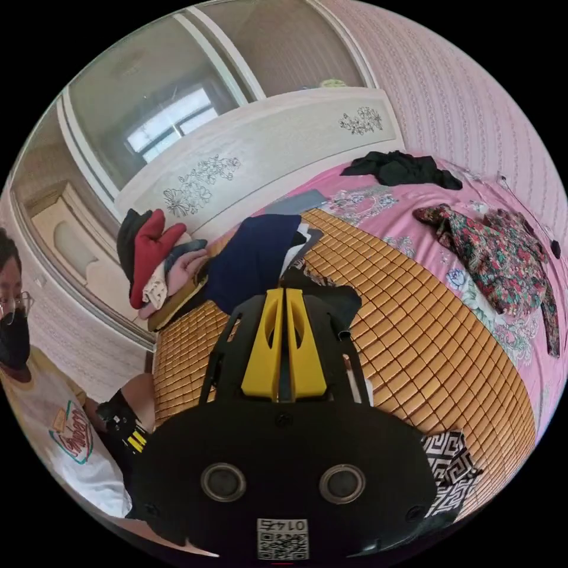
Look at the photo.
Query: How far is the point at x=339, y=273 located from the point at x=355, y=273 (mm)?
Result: 33 millimetres
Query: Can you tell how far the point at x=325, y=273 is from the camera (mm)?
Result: 336 millimetres
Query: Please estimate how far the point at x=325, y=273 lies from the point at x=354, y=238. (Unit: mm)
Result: 123 millimetres
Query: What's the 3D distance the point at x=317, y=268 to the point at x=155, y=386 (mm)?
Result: 521 millimetres
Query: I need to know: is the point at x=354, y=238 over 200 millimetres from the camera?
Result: yes
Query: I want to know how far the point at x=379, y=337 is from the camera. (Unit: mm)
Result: 222 millimetres
